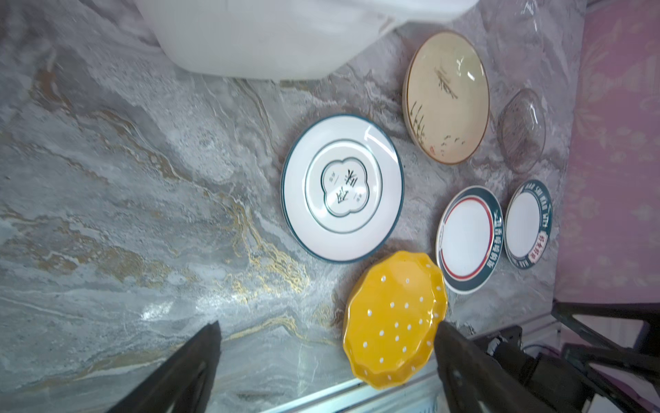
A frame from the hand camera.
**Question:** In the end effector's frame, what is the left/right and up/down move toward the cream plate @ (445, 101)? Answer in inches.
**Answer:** 7.6 inches to the right, 2.2 inches up

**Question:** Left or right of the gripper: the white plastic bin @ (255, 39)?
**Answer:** left

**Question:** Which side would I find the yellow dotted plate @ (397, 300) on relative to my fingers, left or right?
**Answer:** right

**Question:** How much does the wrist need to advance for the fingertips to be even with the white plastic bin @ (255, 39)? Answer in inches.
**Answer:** 5.0 inches

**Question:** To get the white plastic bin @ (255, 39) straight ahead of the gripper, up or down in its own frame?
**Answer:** up

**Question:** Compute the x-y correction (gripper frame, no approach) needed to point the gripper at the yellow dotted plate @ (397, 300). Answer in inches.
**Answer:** 4.4 inches to the right, 8.1 inches down

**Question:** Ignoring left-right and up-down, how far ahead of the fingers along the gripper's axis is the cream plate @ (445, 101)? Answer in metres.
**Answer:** 0.342 metres

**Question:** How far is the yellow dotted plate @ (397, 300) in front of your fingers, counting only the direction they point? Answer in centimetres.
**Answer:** 20.0 centimetres

